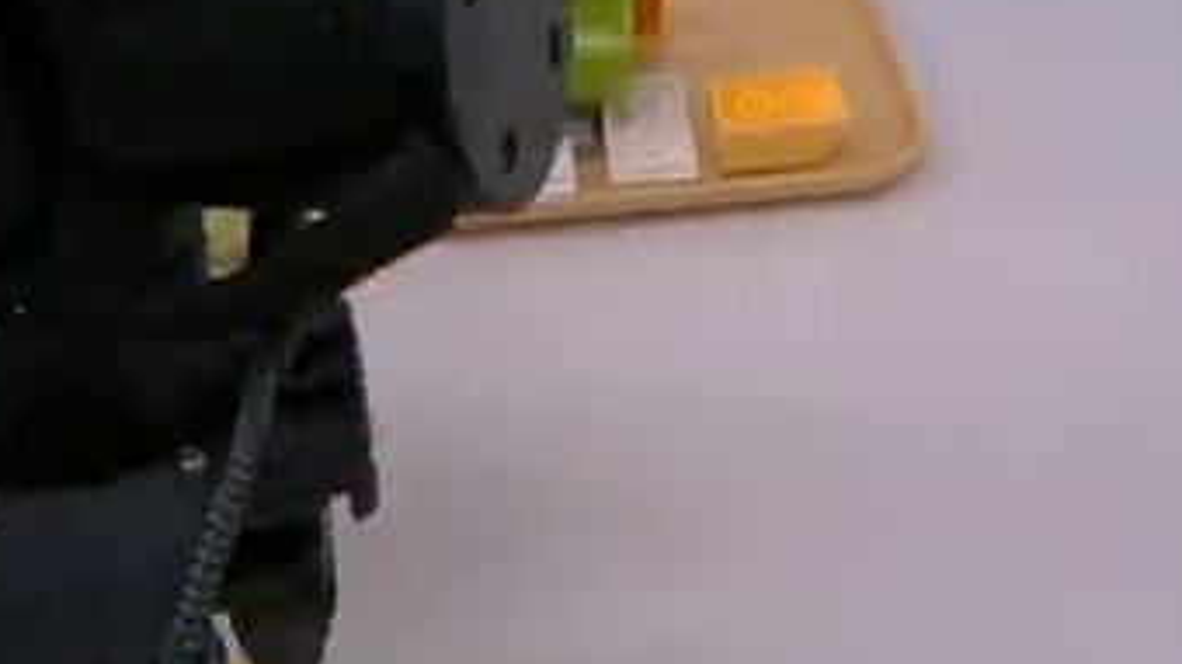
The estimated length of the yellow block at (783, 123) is 5.1 cm.
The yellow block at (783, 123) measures 3.7 cm across.
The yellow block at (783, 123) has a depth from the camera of 49.6 cm.
